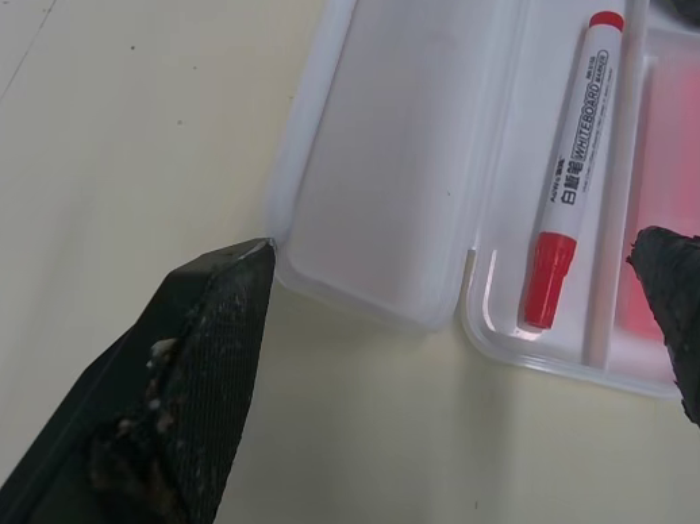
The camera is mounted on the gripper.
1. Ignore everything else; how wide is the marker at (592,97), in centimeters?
1.3 centimeters
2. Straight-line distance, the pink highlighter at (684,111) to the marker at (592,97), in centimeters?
4.3 centimeters
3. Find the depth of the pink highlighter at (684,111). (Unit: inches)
8.4 inches
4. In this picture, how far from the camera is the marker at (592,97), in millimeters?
202 millimeters
